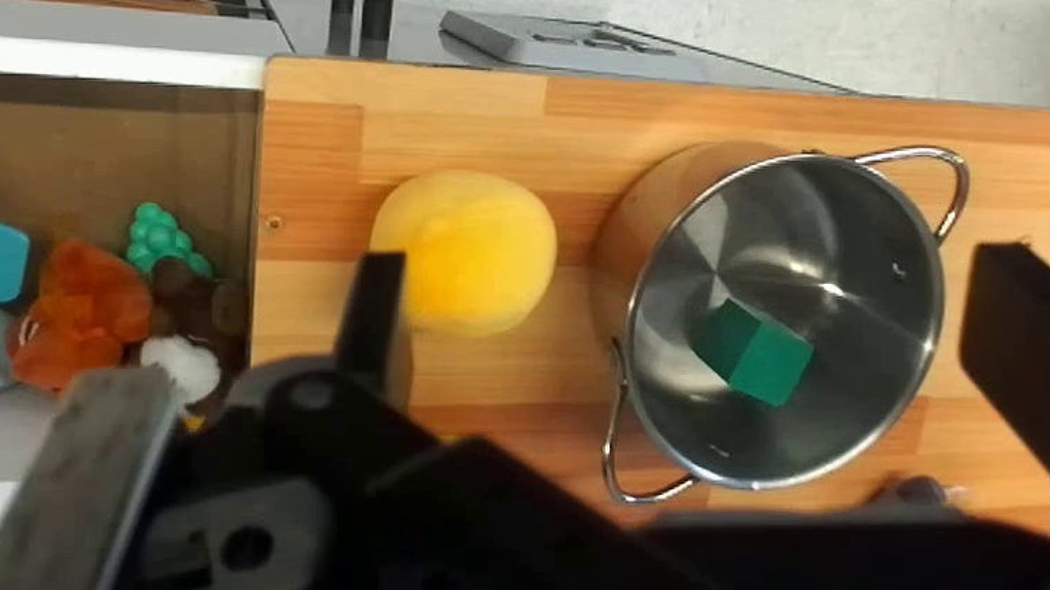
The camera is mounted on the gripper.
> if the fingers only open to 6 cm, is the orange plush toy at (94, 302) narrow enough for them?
Yes.
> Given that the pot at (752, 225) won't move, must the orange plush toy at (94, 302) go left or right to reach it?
Right.
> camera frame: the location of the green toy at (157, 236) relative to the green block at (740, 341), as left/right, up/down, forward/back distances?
Left by 24.7 cm; up by 4.0 cm; forward by 3.5 cm.
